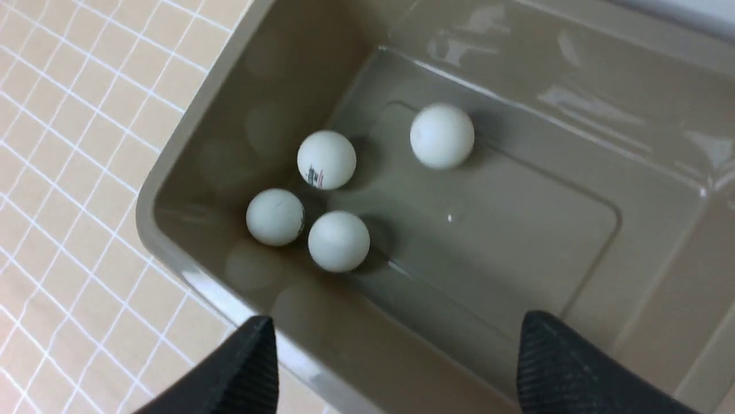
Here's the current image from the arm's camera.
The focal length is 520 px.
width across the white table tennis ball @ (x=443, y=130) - 3.9 centimetres
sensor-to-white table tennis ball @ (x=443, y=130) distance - 31.0 centimetres
